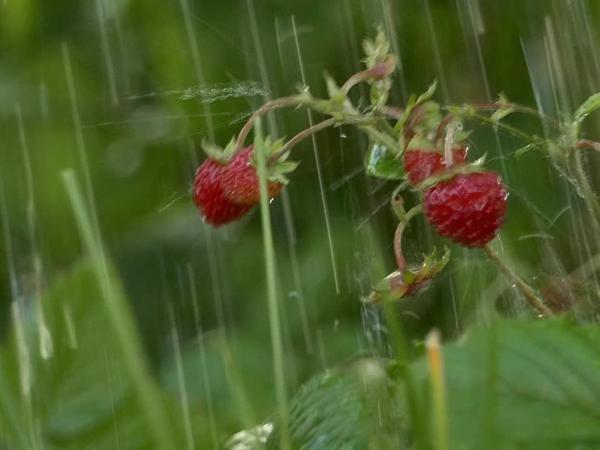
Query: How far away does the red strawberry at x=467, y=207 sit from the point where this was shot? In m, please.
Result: Roughly 0.195 meters.
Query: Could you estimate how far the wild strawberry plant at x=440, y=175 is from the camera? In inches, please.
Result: Estimated at 7.6 inches.
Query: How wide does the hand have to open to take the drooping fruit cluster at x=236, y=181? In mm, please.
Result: The drooping fruit cluster at x=236, y=181: about 13 millimeters.
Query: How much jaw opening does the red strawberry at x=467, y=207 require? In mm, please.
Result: I'd put it at 12 millimeters.
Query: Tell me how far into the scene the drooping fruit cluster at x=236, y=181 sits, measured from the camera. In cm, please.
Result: Estimated at 21.6 centimeters.
